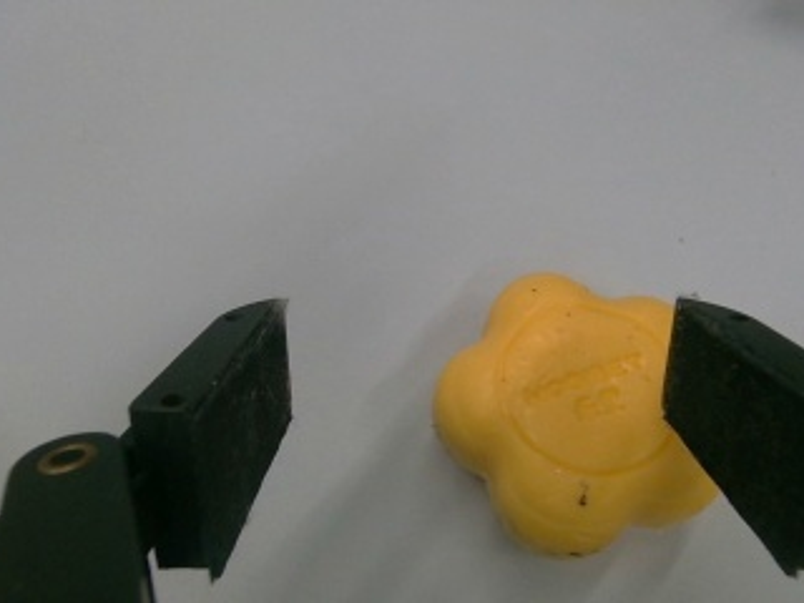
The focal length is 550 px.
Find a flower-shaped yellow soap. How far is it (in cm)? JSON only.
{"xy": [551, 423], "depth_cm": 11.6}
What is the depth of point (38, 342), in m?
0.169
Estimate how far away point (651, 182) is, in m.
0.186
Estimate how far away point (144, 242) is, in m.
0.186
